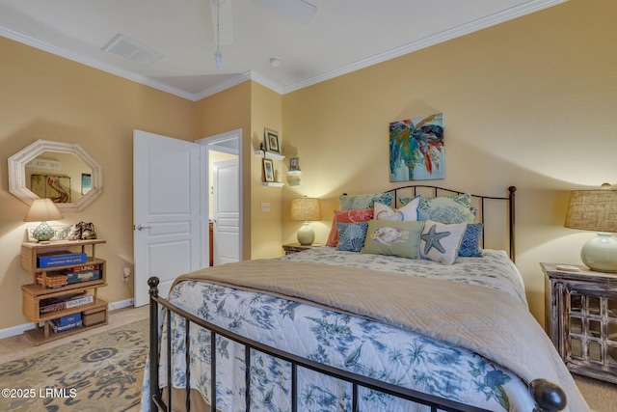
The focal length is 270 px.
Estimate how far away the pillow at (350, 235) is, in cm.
231.2
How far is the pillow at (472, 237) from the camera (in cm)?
196.4
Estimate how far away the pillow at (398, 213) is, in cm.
227.1
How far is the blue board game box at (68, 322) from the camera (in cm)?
245.7
